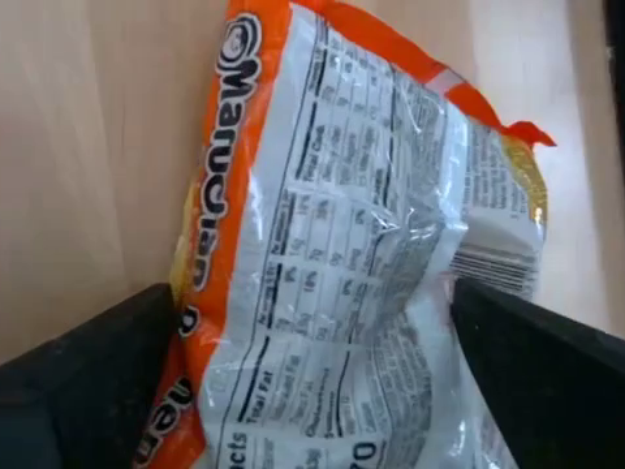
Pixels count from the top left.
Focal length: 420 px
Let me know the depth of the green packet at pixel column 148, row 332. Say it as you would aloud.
Not found
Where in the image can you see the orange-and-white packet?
column 357, row 282
